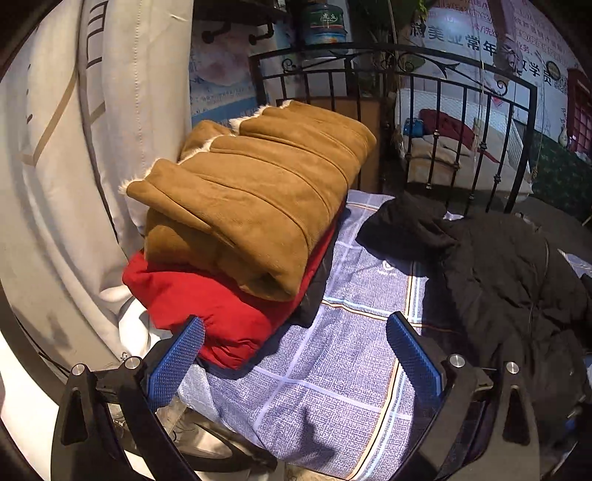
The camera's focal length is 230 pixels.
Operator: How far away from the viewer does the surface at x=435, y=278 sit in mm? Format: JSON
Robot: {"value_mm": 391}
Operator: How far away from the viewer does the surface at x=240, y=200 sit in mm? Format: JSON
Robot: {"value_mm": 218}
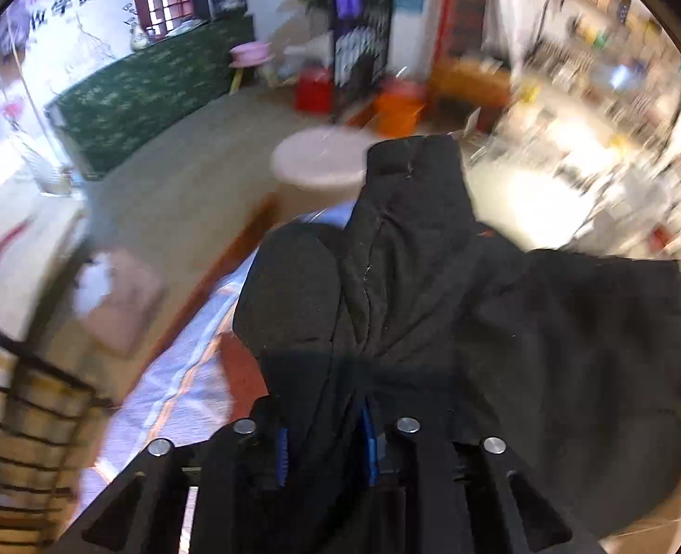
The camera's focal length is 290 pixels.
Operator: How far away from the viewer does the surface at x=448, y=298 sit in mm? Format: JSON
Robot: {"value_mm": 144}
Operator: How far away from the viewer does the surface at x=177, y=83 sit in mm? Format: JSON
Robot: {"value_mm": 1571}
